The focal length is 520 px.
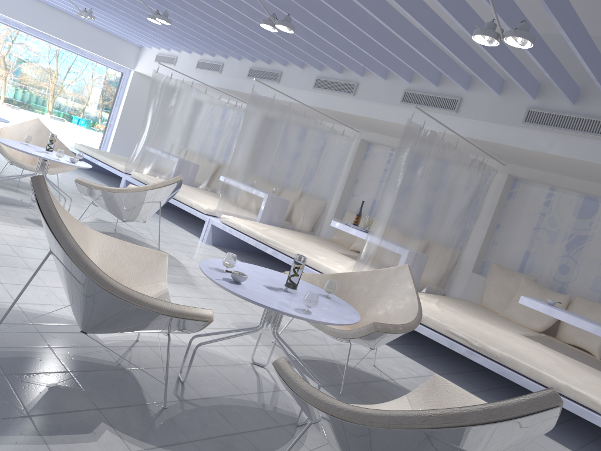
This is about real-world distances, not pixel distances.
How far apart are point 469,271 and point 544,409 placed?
15.6ft

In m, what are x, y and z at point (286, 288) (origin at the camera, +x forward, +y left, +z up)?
(2.54, 0.07, -0.31)

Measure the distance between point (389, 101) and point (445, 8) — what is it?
2415mm

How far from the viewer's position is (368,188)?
7.37 meters

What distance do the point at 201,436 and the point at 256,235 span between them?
355 centimetres

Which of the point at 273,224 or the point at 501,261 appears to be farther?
the point at 273,224

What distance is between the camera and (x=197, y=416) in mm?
2173

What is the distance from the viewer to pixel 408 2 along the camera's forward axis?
3.73m

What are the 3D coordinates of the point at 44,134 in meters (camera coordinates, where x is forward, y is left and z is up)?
(5.90, 2.90, 1.03)

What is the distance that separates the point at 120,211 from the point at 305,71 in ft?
11.3

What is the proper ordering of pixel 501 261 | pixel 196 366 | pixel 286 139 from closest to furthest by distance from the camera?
pixel 196 366, pixel 501 261, pixel 286 139

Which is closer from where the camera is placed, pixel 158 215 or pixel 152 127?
pixel 158 215

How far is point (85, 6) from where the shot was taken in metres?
7.81

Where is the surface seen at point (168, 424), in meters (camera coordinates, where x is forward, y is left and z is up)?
(2.04, 0.52, -0.78)

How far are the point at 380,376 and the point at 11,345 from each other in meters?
2.23

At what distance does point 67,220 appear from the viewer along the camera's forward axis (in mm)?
2344

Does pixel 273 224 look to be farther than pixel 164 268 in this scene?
Yes

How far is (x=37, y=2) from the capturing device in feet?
28.2

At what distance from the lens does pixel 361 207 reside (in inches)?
232

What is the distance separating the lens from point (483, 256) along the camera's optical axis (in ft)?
19.8

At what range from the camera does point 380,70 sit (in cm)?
586

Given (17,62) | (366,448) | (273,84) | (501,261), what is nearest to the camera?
(366,448)

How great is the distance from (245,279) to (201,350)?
0.75m
